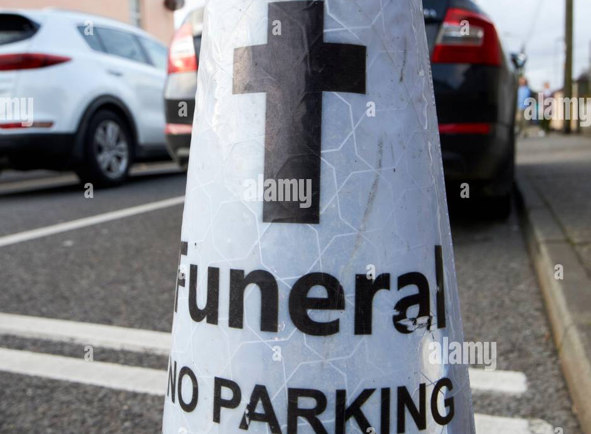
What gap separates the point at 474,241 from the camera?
177 inches

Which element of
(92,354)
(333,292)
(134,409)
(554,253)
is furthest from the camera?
(554,253)

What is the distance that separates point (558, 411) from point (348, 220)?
1520mm

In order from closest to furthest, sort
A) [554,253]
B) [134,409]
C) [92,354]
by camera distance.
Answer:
[134,409] → [92,354] → [554,253]

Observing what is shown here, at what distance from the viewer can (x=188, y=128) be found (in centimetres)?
451

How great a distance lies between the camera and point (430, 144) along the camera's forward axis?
1091mm

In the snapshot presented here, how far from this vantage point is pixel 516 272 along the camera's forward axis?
3.77 m

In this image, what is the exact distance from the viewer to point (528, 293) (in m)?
3.40

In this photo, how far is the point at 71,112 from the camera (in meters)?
7.01

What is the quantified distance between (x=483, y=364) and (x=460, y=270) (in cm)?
130

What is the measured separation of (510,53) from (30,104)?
4.41 meters

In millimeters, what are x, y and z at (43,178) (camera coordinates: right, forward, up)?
(-3952, 10701, 610)

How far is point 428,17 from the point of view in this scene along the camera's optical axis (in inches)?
154

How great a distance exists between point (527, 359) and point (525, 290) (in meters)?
0.93

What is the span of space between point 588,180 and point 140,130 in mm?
4924

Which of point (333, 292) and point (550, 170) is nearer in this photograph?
point (333, 292)

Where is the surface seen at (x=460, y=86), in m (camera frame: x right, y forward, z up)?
(0.93, 3.90, 0.73)

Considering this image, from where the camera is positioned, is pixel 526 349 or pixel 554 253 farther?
pixel 554 253

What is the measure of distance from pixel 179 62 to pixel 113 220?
1641 millimetres

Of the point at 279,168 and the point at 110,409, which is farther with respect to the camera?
the point at 110,409

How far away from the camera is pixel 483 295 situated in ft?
10.9

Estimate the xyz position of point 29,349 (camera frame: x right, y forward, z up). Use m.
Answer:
(-1.06, 2.71, -0.53)

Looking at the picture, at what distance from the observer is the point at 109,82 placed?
7574 mm
